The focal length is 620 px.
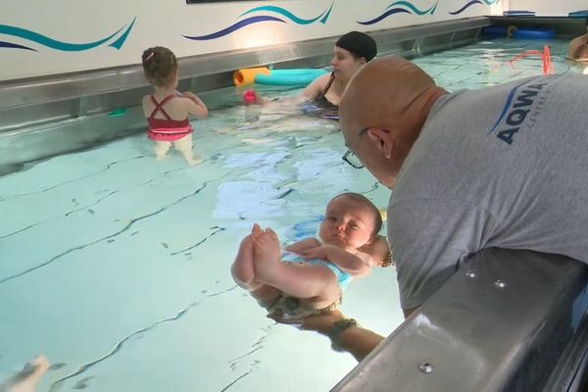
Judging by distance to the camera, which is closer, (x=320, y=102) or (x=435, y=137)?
(x=435, y=137)

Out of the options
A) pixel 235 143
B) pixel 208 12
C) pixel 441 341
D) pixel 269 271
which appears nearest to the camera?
pixel 441 341

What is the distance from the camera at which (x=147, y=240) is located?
3029 millimetres

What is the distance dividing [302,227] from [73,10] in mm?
3633

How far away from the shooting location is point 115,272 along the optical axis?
8.94 feet

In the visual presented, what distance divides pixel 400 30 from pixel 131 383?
8.46 m

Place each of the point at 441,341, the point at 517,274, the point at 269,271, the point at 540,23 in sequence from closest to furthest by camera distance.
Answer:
the point at 441,341
the point at 517,274
the point at 269,271
the point at 540,23

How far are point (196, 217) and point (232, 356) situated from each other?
1.26 meters

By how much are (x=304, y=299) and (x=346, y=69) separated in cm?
320

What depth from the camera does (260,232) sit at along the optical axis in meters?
2.19

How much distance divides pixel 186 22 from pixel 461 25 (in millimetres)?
6287

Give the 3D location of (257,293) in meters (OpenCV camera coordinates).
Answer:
(-0.15, 0.39, 2.44)

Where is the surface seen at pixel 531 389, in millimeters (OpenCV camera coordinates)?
(376, 306, 975)

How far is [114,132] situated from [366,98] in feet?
12.8

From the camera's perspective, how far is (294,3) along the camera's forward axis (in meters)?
8.09

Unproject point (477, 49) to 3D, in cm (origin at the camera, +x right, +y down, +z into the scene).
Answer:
(307, -245, 1030)

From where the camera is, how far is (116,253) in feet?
9.51

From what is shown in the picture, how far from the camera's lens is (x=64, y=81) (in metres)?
5.30

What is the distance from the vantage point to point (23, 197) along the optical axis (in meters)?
3.58

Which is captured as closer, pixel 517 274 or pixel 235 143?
pixel 517 274

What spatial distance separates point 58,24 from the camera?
5.48 m

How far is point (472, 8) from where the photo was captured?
12.5m

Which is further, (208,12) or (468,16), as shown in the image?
(468,16)
